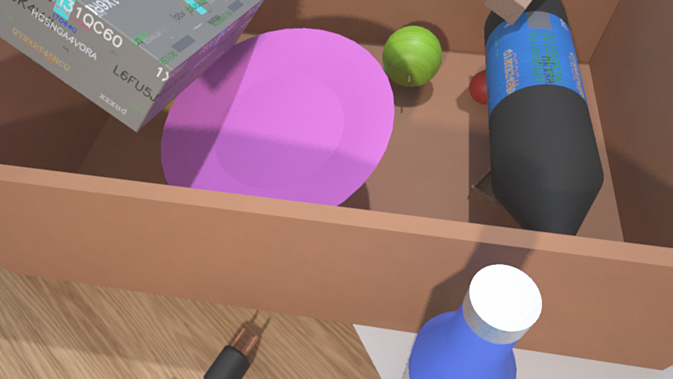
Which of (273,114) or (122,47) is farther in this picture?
(273,114)

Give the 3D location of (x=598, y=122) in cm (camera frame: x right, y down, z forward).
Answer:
(30.4, -7.8, 57.5)

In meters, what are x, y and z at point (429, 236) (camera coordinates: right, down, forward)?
(0.057, 0.029, 0.301)

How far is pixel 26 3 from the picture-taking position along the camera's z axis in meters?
0.307

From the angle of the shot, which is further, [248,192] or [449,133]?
[449,133]

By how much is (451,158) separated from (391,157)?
2.61 inches

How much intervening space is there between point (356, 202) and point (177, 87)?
0.719 feet

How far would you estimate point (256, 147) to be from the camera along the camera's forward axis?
1.505ft

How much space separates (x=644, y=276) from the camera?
0.981 ft

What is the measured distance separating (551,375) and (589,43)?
41.3cm

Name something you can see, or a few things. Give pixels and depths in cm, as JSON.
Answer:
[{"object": "bottle", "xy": [478, 329], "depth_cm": 21.6}, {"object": "plug", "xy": [231, 360], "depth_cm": 39.5}, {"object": "plate", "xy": [282, 119], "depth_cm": 46.7}]

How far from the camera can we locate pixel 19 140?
45.6 cm

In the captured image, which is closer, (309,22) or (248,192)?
(248,192)

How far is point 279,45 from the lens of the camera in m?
0.498

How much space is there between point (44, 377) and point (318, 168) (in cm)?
29.5

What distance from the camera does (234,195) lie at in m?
0.320

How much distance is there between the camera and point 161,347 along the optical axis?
1.428 feet

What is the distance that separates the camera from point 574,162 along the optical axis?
0.383 metres
